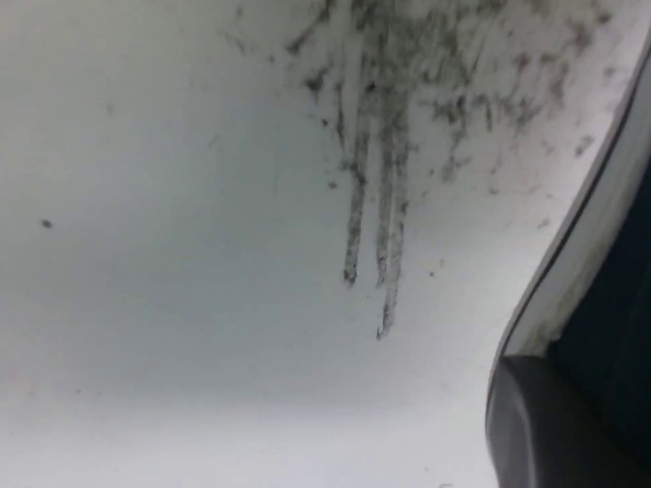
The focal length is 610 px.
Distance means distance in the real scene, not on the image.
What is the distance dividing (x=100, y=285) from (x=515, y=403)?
0.151 metres

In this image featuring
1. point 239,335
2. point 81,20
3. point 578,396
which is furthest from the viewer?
point 239,335

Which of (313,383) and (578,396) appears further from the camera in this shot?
(313,383)

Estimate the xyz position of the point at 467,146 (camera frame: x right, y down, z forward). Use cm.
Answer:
(4.4, -3.0, 19.4)

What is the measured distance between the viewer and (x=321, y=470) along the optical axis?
0.228m

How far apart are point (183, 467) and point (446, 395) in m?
0.101

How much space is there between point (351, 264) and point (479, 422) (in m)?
0.075

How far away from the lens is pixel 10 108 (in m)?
0.188

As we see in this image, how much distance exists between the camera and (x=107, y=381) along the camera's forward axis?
8.56 inches

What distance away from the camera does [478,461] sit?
227mm

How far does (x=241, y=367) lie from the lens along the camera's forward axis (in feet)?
0.710

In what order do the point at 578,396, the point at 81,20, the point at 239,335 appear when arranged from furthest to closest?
the point at 239,335 → the point at 81,20 → the point at 578,396

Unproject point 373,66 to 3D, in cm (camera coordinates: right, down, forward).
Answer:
(1.4, -5.3, 18.6)

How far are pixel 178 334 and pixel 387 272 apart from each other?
0.076m

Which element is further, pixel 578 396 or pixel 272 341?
pixel 272 341

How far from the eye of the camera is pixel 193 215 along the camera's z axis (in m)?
0.200

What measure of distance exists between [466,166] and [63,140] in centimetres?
12.7

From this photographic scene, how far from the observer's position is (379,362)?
0.216 meters

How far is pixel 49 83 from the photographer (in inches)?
7.30

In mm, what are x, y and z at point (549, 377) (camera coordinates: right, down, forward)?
(39, 23, 110)

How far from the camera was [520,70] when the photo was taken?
7.36 inches

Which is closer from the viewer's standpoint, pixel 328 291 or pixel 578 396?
pixel 578 396

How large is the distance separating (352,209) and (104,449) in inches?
5.08
